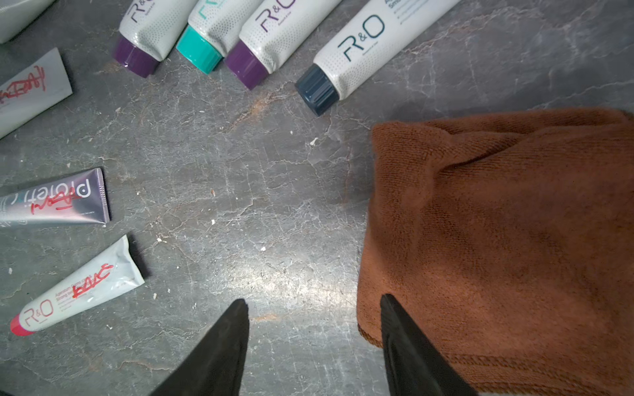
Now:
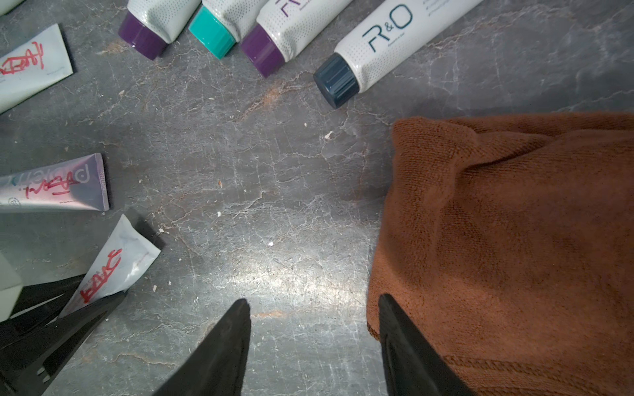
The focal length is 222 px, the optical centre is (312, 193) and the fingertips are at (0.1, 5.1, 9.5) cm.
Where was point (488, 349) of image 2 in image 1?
[473, 345]
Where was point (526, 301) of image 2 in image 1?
[507, 296]
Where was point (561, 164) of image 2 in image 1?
[529, 161]
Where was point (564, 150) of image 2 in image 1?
[532, 147]
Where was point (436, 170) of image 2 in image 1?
[411, 172]
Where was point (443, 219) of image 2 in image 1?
[423, 218]
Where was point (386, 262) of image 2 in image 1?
[371, 263]
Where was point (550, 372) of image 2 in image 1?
[535, 366]
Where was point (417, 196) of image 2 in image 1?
[394, 198]
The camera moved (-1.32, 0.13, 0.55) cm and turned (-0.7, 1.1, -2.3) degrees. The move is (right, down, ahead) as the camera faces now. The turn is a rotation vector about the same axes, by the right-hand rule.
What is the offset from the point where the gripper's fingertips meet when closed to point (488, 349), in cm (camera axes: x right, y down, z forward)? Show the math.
Match in image 1: (473, 345)
Lens distortion: small
With the camera's turn undone = (473, 345) rotated by (0.7, -1.1, 2.3) degrees = (459, 345)
Parallax in x = 459 − 488 = -29 px
Pixels from centre = 459 − 312 = 147 px
Depth = (focal length × move right − pixels from centre × move ahead) / parallax = (222 × (-1.32) − 147 × 0.55) / (-29) = (-293.04 − 80.85) / (-29) = -373.89 / (-29) = 12.9 cm
Right of the camera ≈ 10.3 cm
Down from the camera ≈ 8.5 cm
From the fingertips = (right, down, depth) − fingertips = (10.3, 8.5, 12.9) − (0.1, 5.1, 9.5) = (10.2, 3.4, 3.4) cm
Between the fingers? no
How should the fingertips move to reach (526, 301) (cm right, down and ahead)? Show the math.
Match in image 1: (507, 296)
Lens distortion: small
With the camera's turn undone = (507, 296) rotated by (0.7, -1.1, 2.3) degrees = (494, 299)
Parallax in x = 494 − 526 = -32 px
Pixels from centre = 494 − 312 = 182 px
Depth = (focal length × move right − pixels from centre × move ahead) / parallax = (222 × (-1.32) − 182 × 0.55) / (-32) = (-293.04 − 100.1) / (-32) = -393.14 / (-32) = 12.3 cm
Right of the camera ≈ 11.9 cm
Down from the camera ≈ 5.6 cm
From the fingertips = (right, down, depth) − fingertips = (11.9, 5.6, 12.3) − (0.1, 5.1, 9.5) = (11.8, 0.5, 2.8) cm
Between the fingers? no
